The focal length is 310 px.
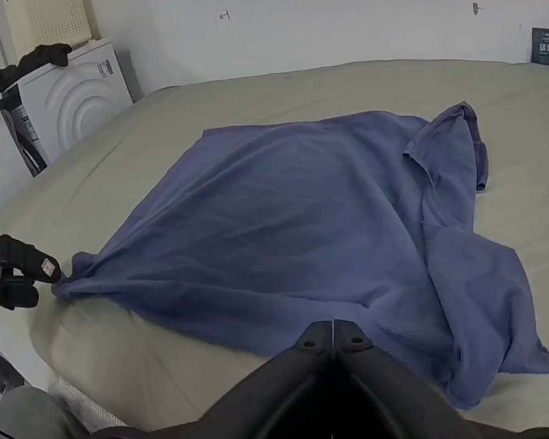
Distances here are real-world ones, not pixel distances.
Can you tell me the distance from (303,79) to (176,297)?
0.813 meters

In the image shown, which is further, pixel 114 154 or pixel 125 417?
pixel 114 154

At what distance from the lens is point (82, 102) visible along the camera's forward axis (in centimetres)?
117.4

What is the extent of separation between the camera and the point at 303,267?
1.115 feet

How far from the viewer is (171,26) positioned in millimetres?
1233

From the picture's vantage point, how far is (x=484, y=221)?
31.4 centimetres

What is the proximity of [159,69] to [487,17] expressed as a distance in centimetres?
147.5

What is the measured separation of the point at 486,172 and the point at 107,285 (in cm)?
53.5

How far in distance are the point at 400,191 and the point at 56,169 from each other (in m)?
1.040

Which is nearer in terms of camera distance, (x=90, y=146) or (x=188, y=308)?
(x=188, y=308)

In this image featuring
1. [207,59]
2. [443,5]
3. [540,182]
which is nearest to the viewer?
[540,182]

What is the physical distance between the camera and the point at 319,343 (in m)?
0.094

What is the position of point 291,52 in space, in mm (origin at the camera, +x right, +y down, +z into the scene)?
(51, -657, 1128)

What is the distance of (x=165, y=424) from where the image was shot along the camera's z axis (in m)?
0.244

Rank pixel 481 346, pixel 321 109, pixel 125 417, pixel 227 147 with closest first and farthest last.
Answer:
pixel 481 346, pixel 125 417, pixel 227 147, pixel 321 109

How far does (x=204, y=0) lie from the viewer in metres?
1.098

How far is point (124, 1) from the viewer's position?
3.984ft

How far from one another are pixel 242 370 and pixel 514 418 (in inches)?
9.22

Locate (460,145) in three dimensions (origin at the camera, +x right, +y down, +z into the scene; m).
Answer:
(0.263, -0.104, 0.383)

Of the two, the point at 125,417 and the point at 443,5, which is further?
the point at 443,5

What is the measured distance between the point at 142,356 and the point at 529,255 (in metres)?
0.430

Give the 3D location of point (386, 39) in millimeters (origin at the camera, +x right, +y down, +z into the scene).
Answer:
(385, -654, 957)

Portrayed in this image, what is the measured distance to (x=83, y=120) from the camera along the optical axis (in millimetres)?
1197
